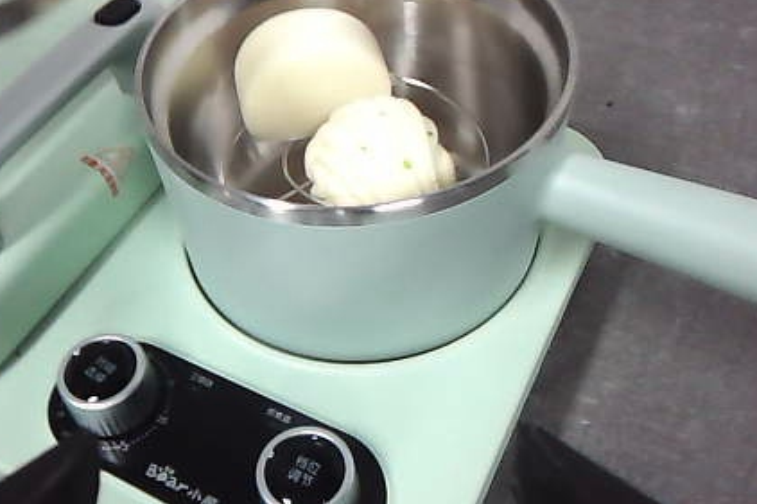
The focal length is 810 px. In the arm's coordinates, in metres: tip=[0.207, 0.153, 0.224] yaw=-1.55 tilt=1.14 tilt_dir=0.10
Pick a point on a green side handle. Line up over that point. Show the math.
Green side handle: at (675, 228)
Going straight down, the gripper lands: below the picture
Error right in the picture ≈ 0.106 m
Error up in the picture ≈ 0.123 m
Picture right, in the arm's axes = (cos(yaw), sin(yaw)) = (cos(-1.55), sin(-1.55)) = (0.021, -1.000)
Picture up, in the arm's axes = (-sin(yaw), cos(yaw)) = (1.000, 0.021)
Move = error right × picture right + error up × picture up = 0.106 × (0.021, -1.000) + 0.123 × (1.000, 0.021) = (0.125, -0.103) m
Goal = tip + move = (0.207, 0.153) + (0.125, -0.103) = (0.332, 0.050) m
Length of the move = √(0.125² + (-0.103)²) = 0.162 m
Lined up already (within 0.02 m)? 0.162 ≥ 0.02, so no
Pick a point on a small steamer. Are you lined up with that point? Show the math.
Small steamer: at (361, 155)
Going straight down, the gripper lands: below the picture
Error right in the picture ≈ 0.008 m
Error up in the picture ≈ 0.166 m
Picture right, in the arm's axes = (cos(yaw), sin(yaw)) = (cos(-1.55), sin(-1.55)) = (0.021, -1.000)
Picture up, in the arm's axes = (-sin(yaw), cos(yaw)) = (1.000, 0.021)
Move = error right × picture right + error up × picture up = 0.008 × (0.021, -1.000) + 0.166 × (1.000, 0.021) = (0.166, -0.005) m
Goal = tip + move = (0.207, 0.153) + (0.166, -0.005) = (0.373, 0.148) m
Length of the move = √(0.166² + (-0.005)²) = 0.166 m
Lined up (within 0.02 m)? 0.166 ≥ 0.02, so no
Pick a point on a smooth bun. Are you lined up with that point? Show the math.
Smooth bun: at (311, 70)
Going straight down, the gripper lands: below the picture
Error right in the picture ≈ -0.009 m
Error up in the picture ≈ 0.210 m
Picture right, in the arm's axes = (cos(yaw), sin(yaw)) = (cos(-1.55), sin(-1.55)) = (0.021, -1.000)
Picture up, in the arm's axes = (-sin(yaw), cos(yaw)) = (1.000, 0.021)
Move = error right × picture right + error up × picture up = -0.009 × (0.021, -1.000) + 0.210 × (1.000, 0.021) = (0.210, 0.013) m
Goal = tip + move = (0.207, 0.153) + (0.210, 0.013) = (0.417, 0.166) m
Length of the move = √(0.210² + 0.013²) = 0.210 m
Lined up (within 0.02 m)? 0.210 ≥ 0.02, so no
